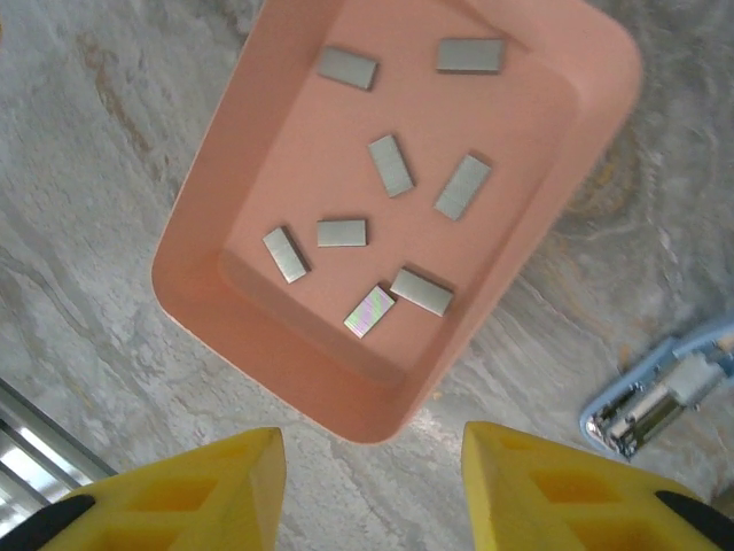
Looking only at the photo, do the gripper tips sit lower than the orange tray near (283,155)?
Yes.
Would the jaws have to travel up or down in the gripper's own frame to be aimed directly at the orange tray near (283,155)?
You'd move up.
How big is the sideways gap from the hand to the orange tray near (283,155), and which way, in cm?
It comes to 4.2 cm left.
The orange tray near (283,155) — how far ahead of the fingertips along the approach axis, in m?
It's 0.153 m.
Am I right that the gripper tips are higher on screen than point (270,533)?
Yes.
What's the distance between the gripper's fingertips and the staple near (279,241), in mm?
About 147 mm from the staple near (279,241).
